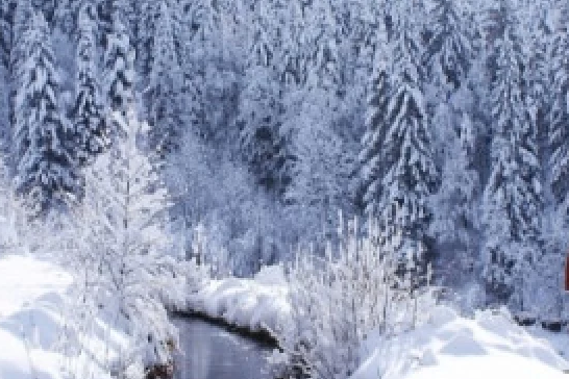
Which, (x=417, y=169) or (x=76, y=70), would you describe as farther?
(x=76, y=70)

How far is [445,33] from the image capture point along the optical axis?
49.5 meters

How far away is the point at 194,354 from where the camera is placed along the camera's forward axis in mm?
23555

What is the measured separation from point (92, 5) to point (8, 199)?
88.8ft

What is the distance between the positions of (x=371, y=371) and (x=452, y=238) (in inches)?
1178

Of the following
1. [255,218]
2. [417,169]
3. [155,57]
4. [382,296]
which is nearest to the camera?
[382,296]

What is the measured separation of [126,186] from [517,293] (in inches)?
989

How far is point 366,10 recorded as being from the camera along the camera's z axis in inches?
2411

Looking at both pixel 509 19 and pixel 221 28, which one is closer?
pixel 509 19

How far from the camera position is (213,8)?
7145cm

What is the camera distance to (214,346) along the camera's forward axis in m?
25.1

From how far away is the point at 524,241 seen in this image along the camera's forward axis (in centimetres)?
4157

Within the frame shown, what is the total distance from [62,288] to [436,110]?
30.5m

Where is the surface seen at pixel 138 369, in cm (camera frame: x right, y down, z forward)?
(-162, 198, 1145)

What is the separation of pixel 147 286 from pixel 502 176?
2633 cm

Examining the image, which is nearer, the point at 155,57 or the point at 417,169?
the point at 417,169

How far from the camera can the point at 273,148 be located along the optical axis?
195 feet

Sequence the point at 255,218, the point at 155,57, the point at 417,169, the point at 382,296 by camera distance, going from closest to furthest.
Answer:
the point at 382,296 → the point at 417,169 → the point at 255,218 → the point at 155,57

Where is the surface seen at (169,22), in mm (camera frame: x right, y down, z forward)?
(-7299, -10598, 65171)

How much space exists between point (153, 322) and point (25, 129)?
118 feet

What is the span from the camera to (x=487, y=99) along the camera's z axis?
48.1 metres

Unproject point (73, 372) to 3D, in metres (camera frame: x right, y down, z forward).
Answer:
(-2.08, 1.80, 10.22)

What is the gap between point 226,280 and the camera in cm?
3535
